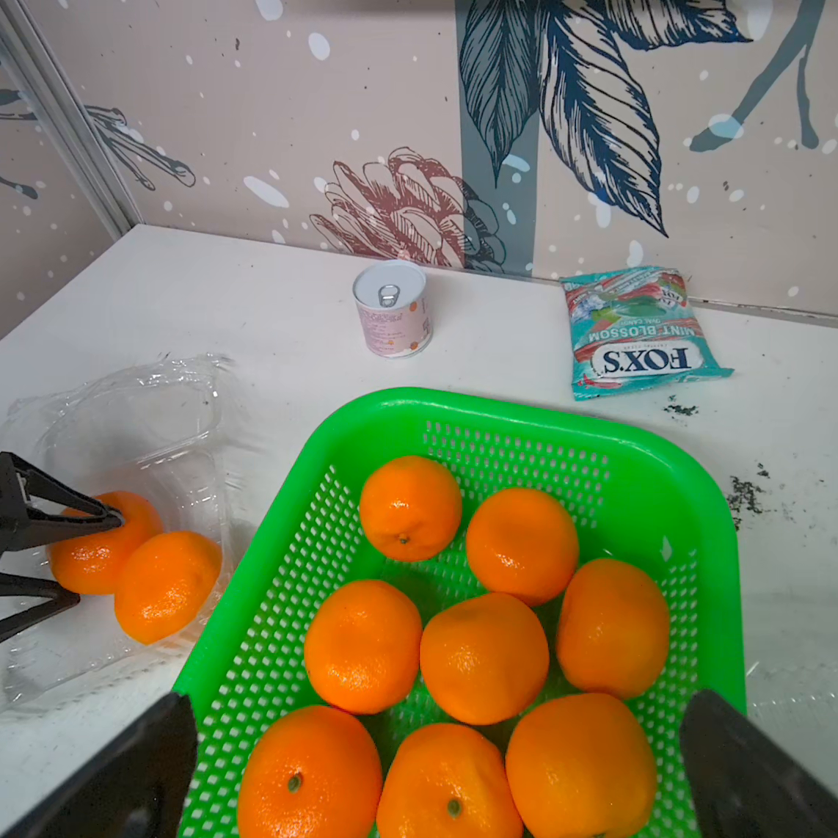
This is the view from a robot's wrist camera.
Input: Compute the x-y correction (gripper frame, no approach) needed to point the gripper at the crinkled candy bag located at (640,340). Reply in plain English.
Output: Move the gripper 7.3 inches right and 1.7 inches down.
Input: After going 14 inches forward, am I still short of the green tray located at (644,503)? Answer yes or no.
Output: No
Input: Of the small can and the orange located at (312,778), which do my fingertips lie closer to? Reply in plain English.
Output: The orange sits closer.
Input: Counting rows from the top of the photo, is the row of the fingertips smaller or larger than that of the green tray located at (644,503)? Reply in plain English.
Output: The row number is larger for the fingertips.
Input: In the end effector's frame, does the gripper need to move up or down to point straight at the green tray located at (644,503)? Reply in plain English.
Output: In the gripper's own frame, pointing straight at the green tray located at (644,503) requires the gripper to move down.
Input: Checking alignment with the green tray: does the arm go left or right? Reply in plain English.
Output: Easy: right.
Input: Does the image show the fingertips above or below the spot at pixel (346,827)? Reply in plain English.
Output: In the image, the fingertips are above the spot at pixel (346,827).
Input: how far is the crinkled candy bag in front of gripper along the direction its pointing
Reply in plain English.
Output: Close to 15.2 inches.
